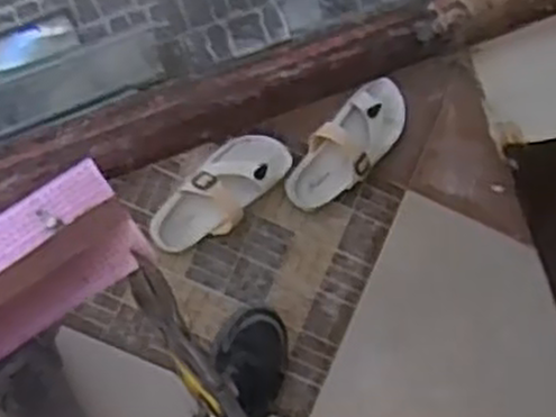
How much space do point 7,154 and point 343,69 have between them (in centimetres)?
22.9

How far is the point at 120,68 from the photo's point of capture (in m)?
1.272

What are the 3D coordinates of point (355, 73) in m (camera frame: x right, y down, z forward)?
(0.053, -0.092, 0.608)

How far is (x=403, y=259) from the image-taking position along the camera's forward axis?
1407 millimetres

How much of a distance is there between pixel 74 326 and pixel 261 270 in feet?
0.970

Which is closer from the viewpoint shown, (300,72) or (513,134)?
(300,72)

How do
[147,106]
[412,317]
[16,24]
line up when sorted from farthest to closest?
[412,317], [16,24], [147,106]

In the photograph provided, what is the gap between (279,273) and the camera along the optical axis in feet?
4.478

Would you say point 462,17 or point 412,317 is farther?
point 412,317

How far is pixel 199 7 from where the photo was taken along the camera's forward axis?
1315 mm

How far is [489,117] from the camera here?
4.669 feet

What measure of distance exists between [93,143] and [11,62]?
0.799 meters

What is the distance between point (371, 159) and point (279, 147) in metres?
0.141

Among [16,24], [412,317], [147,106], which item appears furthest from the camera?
[412,317]

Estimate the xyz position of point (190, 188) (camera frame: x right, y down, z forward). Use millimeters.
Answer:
(-131, -30, 1311)

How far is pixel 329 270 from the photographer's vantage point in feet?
4.556

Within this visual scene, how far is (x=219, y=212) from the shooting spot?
4.305 ft

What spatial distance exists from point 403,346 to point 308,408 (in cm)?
18.2

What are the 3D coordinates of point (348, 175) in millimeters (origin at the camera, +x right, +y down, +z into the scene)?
(105, -49, 1329)

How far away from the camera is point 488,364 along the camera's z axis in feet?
4.796

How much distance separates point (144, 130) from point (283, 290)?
0.828 meters

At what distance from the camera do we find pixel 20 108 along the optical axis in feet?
3.960

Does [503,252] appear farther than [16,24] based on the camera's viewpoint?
Yes
